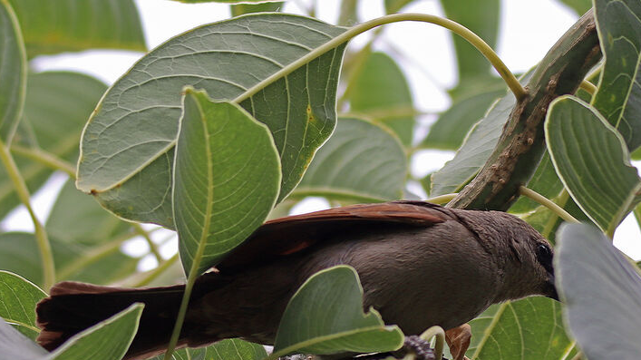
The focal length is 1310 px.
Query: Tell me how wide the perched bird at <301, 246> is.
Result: 0.043 meters
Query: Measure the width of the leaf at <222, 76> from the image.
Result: 0.064 meters
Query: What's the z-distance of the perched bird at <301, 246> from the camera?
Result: 0.447 meters
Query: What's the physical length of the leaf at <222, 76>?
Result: 0.099 meters
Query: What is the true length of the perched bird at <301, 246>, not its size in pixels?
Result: 0.176 meters
